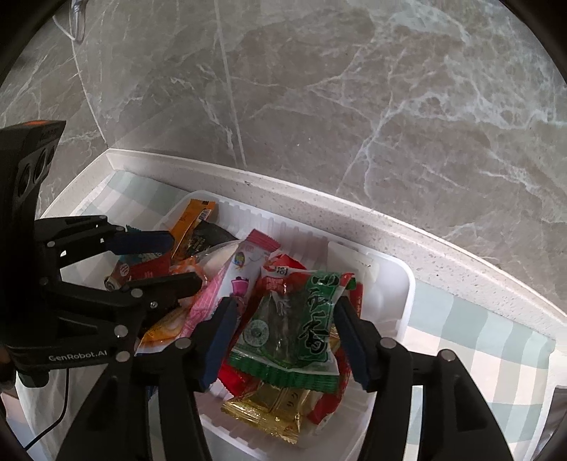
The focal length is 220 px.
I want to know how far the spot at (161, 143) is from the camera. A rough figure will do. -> ~10 in
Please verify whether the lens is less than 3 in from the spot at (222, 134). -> Nope
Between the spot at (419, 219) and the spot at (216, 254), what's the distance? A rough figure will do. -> ~7 in
